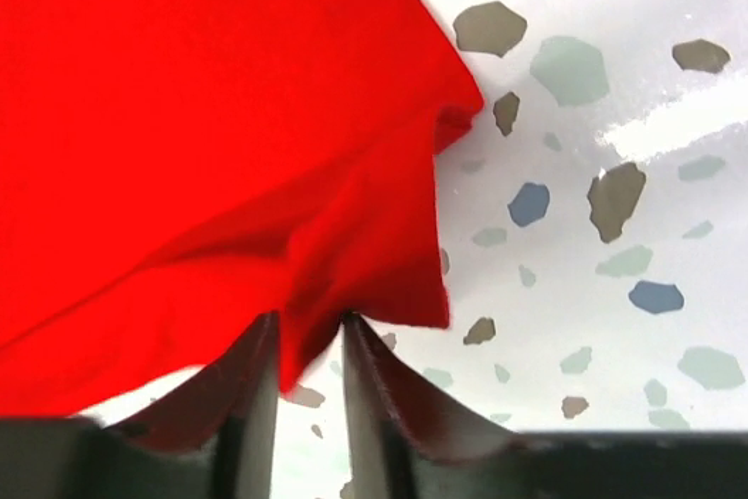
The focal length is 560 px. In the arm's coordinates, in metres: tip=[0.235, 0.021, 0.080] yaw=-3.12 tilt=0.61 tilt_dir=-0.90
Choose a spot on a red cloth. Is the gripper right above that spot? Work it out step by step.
Red cloth: at (140, 121)
Going straight down, the gripper lands at: (327, 299)
Gap right in the image ~ -0.102 m
Gap up in the image ~ 0.037 m
Image right, in the arm's axes = (cos(yaw), sin(yaw)) = (cos(-3.12), sin(-3.12)) = (-1.000, -0.022)
Image up, in the arm's axes = (-sin(yaw), cos(yaw)) = (0.022, -1.000)
Move = gap right * image right + gap up * image up = -0.102 * (-1.000, -0.022) + 0.037 * (0.022, -1.000) = (0.103, -0.035) m
Target = tip + move = (0.235, 0.021) + (0.103, -0.035) = (0.338, -0.014) m
Distance to move = sqrt(0.103**2 + (-0.035)**2) = 0.109 m
Lined up (within 0.02 m)? 0.109 >= 0.02, so no
